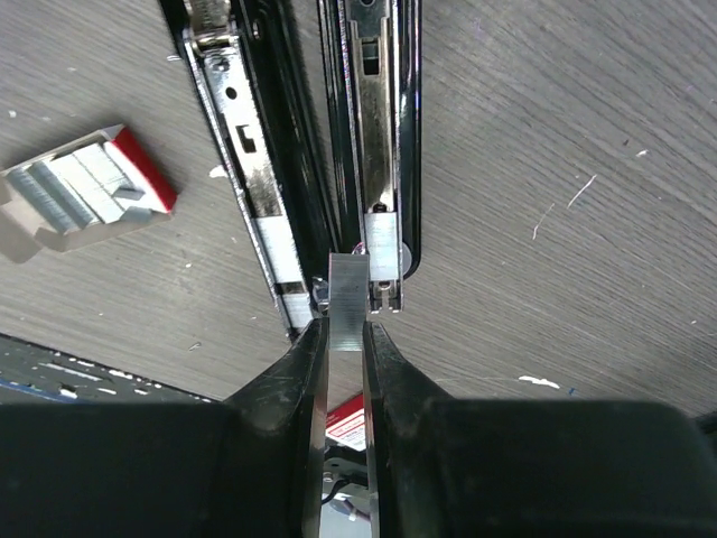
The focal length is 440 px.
(1) Work out whether pixel (398, 155) or pixel (141, 235) is the more distant one.
(1) pixel (141, 235) (2) pixel (398, 155)
Solution: 1
(2) Work out whether pixel (514, 345) or pixel (560, 123) is the more distant one.
(1) pixel (560, 123) (2) pixel (514, 345)
Solution: 2
(3) distance from camera to pixel (282, 132)?
(1) 0.152 m (2) 0.090 m
Solution: 1
(4) If I'm looking through this camera, how far away is pixel (640, 46)?
(1) 0.087 m (2) 0.145 m (3) 0.241 m (4) 0.053 m
Solution: 2
(5) Depth of pixel (587, 119) from the viewer?
(1) 1.673 m (2) 0.164 m (3) 0.771 m (4) 0.355 m
Solution: 2
(6) distance pixel (640, 46) and pixel (560, 123)
(1) 0.033 m (2) 0.055 m
Solution: 1
(7) What distance is there between pixel (398, 155) and pixel (282, 132)?
(1) 0.088 m (2) 0.041 m
Solution: 2
